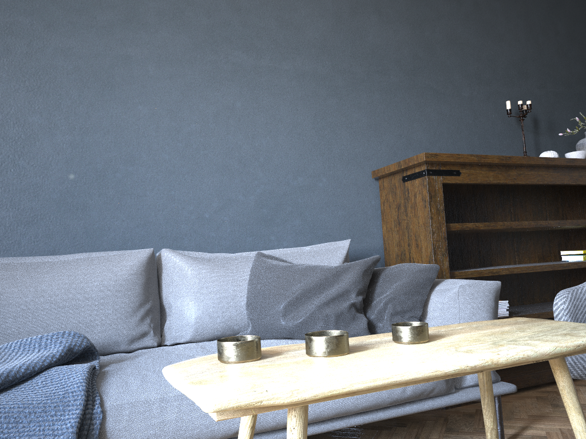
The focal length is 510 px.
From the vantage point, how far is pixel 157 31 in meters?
2.36

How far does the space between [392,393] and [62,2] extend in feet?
6.85

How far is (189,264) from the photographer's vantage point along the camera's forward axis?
197 centimetres

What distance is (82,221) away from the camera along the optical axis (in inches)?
84.9

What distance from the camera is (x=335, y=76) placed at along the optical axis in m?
2.72

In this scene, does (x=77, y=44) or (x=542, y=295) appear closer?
(x=77, y=44)

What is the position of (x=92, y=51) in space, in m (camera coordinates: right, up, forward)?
(-0.88, 0.78, 2.24)

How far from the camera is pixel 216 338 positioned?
1.98 metres

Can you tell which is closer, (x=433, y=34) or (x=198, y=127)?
(x=198, y=127)

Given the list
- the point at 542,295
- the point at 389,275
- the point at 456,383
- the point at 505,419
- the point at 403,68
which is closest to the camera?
the point at 456,383

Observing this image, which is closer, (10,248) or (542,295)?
(10,248)

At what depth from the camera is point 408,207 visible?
2.50 meters

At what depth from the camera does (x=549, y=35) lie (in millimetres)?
3414

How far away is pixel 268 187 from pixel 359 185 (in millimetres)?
520

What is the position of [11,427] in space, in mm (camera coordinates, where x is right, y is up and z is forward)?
(-644, -457, 1161)

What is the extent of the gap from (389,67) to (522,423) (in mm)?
1923

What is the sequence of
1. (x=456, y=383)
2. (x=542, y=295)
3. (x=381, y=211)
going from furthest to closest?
(x=542, y=295) → (x=381, y=211) → (x=456, y=383)

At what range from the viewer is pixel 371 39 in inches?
112

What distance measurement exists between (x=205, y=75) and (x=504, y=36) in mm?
2013

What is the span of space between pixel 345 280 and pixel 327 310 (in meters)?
0.13

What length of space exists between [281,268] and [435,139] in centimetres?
150

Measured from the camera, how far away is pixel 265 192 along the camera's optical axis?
8.20ft

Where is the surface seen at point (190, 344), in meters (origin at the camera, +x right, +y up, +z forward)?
(-0.38, -0.44, 1.90)
